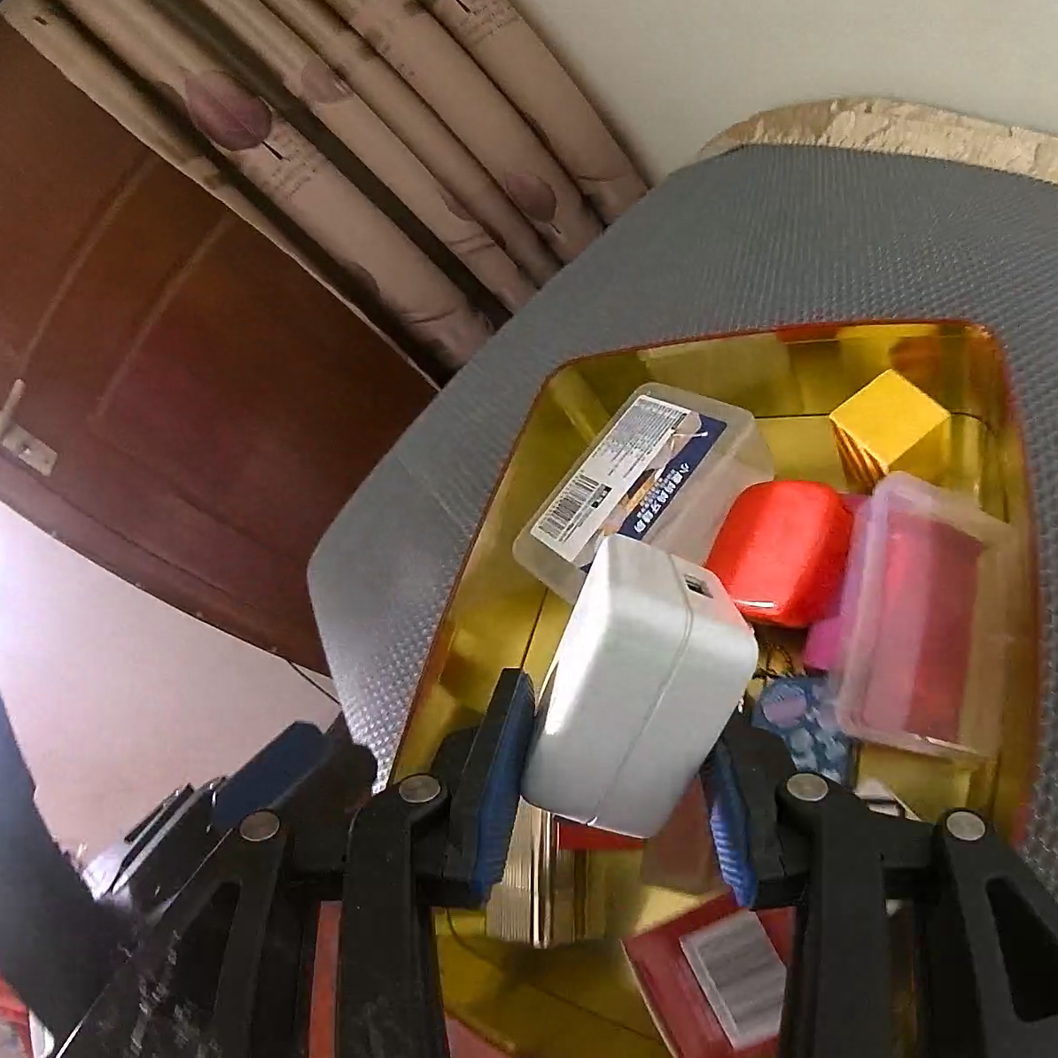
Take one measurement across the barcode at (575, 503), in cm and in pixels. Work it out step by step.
Actual size ≈ 2.6 cm
Endpoints: (551, 537), (594, 479)
Apparent size = √((594 - 551)² + (537 - 479)²) = 72 px
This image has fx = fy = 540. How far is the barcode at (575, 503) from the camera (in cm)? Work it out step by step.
Depth = focal length × actual size / apparent size = 540 × 2.6 / 72 = 19.5 cm
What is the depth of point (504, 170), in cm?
53.0
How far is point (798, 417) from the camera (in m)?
0.199
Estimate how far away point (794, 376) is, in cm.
18.4
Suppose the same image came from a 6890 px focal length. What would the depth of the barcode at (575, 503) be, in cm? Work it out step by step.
Depth = focal length × actual size / apparent size = 6890 × 2.6 / 72 = 248.8 cm
